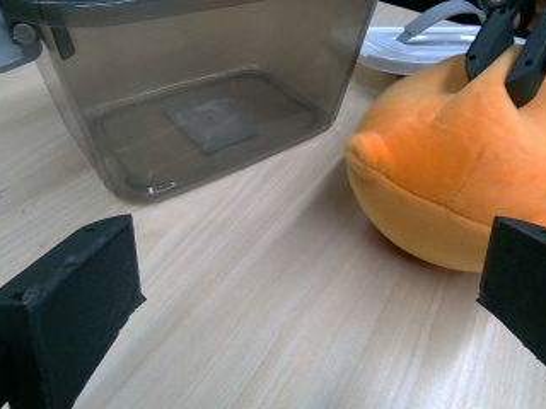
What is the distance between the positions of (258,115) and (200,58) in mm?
65

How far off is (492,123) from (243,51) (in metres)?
0.130

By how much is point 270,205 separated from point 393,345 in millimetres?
114

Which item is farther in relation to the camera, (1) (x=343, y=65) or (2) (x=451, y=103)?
(1) (x=343, y=65)

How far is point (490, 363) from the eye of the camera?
187mm

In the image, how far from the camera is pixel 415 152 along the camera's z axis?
0.558 ft

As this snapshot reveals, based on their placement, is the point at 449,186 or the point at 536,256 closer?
the point at 536,256

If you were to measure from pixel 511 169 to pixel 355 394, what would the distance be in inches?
4.79

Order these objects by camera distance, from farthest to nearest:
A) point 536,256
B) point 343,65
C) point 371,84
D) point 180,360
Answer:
point 371,84, point 343,65, point 180,360, point 536,256

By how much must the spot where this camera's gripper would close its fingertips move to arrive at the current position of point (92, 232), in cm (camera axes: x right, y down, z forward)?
(-5.1, -0.1, -3.1)

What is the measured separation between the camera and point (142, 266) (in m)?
0.211

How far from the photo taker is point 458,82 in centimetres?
18.2

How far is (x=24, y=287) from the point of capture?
63 millimetres

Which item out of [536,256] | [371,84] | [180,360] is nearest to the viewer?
[536,256]

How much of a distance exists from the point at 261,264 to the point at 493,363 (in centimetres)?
13.2

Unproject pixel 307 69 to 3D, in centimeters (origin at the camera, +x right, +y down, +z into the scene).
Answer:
(2.3, -9.1, 24.8)

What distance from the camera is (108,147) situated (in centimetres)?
20.4

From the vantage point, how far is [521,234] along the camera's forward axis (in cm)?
7.9

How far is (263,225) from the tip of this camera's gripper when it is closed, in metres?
0.127

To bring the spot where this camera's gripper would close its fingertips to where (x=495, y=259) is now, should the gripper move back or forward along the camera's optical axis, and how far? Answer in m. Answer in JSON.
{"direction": "back", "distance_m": 0.027}

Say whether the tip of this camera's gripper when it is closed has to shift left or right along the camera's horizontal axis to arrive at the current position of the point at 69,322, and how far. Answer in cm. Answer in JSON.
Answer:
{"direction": "left", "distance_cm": 4.8}

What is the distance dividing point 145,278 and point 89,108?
0.094m

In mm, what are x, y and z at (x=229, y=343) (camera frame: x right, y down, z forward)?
(-22, 70, 185)

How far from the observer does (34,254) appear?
0.693 feet

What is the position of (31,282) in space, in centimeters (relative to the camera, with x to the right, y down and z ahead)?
(-4.2, 1.3, 6.4)

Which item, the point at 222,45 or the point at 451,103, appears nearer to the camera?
the point at 451,103

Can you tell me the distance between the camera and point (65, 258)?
0.071 m
